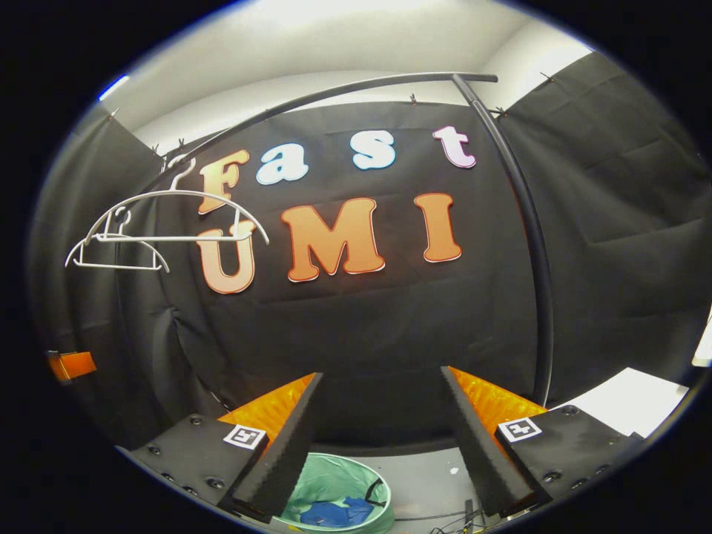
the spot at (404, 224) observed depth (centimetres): 88.5
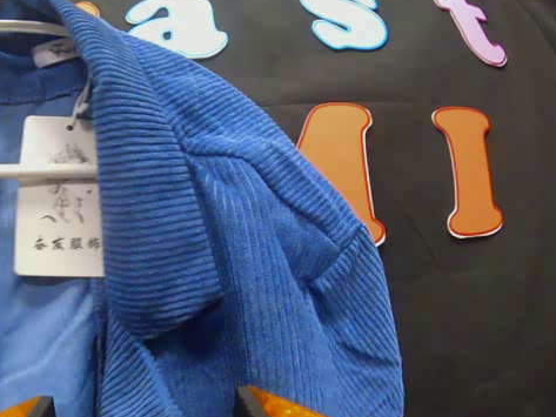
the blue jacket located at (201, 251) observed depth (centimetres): 16.7
